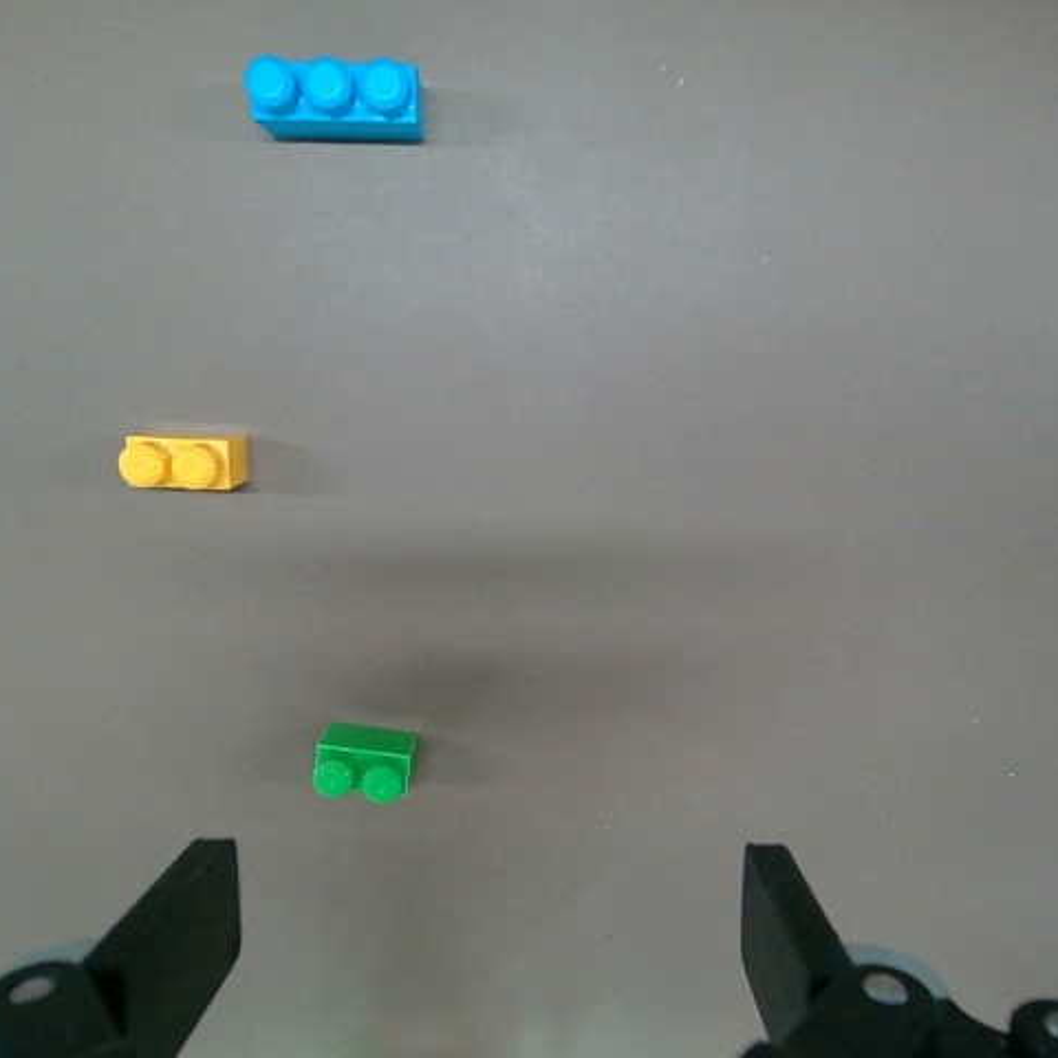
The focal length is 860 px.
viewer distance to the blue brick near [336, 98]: 47 centimeters
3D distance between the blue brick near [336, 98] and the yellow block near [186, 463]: 23 centimeters
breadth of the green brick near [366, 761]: 6 centimeters
